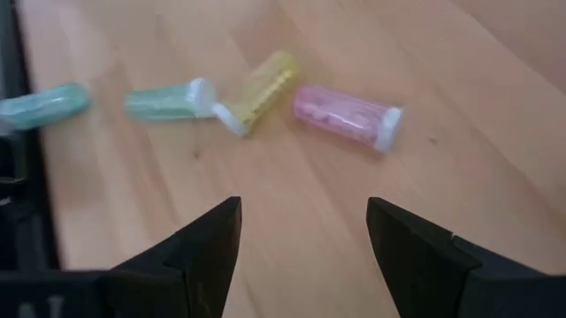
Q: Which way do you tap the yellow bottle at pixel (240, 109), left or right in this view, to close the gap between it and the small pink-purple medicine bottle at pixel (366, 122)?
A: right
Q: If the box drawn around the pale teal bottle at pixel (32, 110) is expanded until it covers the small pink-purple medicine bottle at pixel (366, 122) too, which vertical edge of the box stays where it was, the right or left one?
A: left
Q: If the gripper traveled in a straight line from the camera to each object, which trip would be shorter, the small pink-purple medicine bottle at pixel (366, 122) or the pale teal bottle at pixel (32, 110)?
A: the small pink-purple medicine bottle
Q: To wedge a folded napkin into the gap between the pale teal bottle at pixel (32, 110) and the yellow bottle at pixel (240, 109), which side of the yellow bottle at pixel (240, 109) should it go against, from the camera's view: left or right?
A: left
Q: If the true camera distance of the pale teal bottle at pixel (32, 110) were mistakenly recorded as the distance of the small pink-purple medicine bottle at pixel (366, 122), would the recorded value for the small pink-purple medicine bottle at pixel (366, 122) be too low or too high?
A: too high
